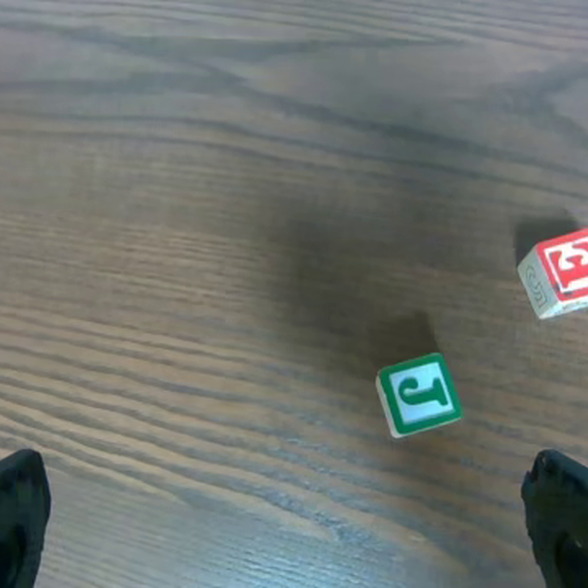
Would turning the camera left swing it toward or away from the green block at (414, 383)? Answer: Away from
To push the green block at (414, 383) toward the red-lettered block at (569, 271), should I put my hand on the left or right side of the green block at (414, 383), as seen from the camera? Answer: Left
